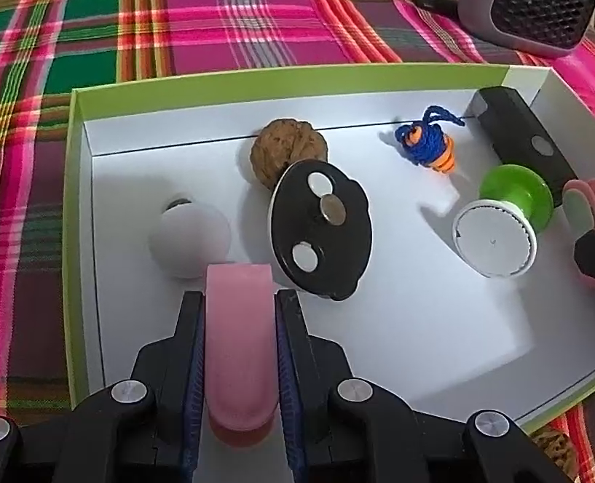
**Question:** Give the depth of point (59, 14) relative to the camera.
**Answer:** Approx. 224 millimeters.

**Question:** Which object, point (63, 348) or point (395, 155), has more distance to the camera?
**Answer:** Point (395, 155).

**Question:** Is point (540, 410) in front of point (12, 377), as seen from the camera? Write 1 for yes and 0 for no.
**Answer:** 0

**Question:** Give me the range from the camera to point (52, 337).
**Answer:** Approx. 125 millimeters.

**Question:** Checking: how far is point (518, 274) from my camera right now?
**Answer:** Approx. 153 millimeters.

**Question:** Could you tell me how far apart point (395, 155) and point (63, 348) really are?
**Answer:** Approx. 153 millimeters.

